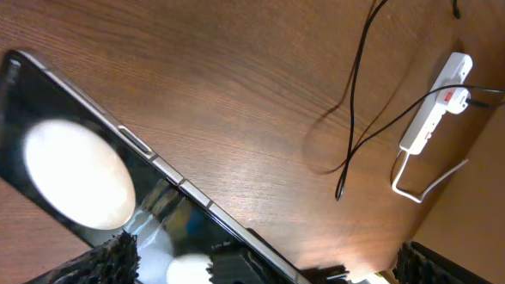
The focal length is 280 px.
- TCP to the black phone at 67,145, side/vertical/depth components? [millimeters] A rough figure will do. Use a full sentence.
- Seen from the gripper's frame, the fingertips reach the black phone at 67,145 by moving 85 millimetres left, 25 millimetres up and 35 millimetres forward.
